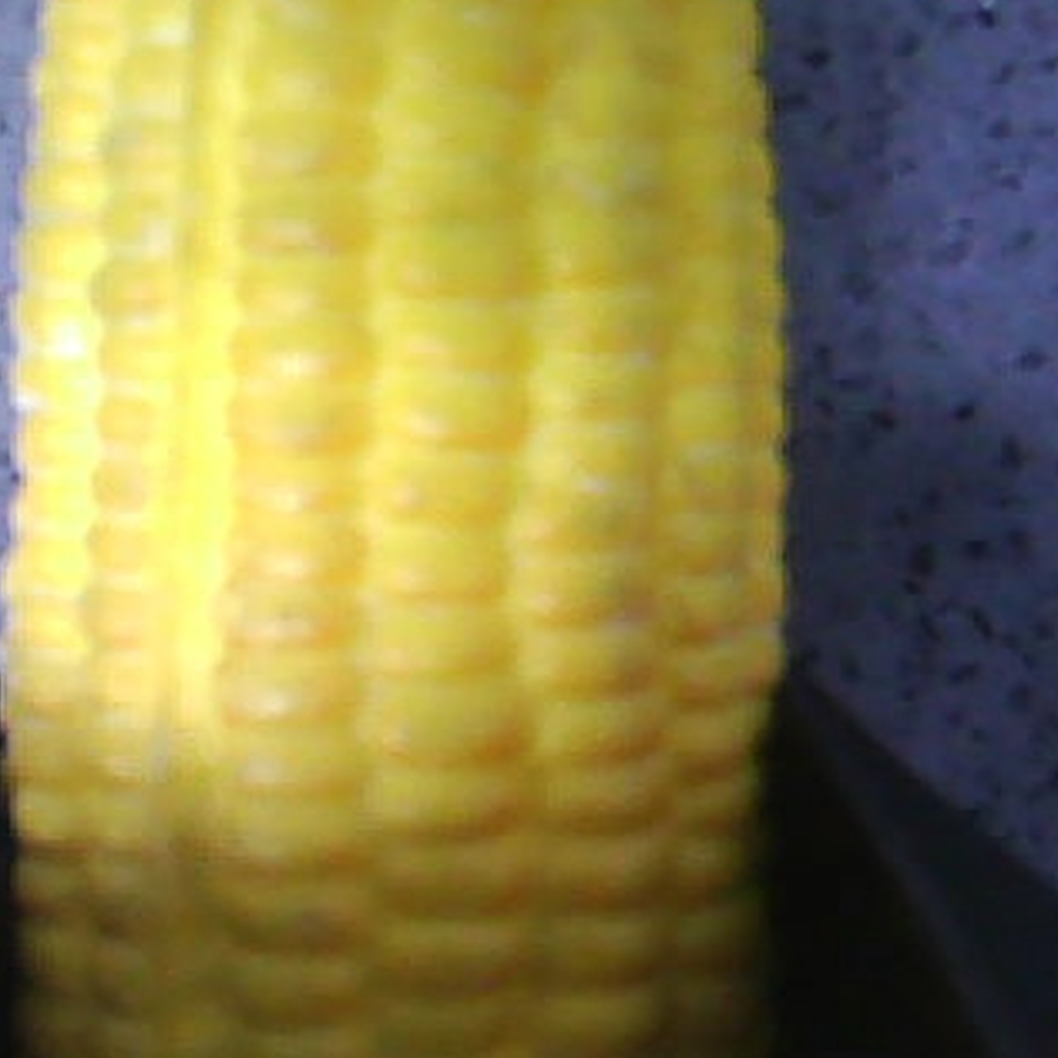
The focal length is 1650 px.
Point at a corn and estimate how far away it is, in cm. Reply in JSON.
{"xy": [398, 562], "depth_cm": 8.0}
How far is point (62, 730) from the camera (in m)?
0.086
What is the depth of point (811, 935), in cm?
7.9
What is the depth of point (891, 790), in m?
0.091
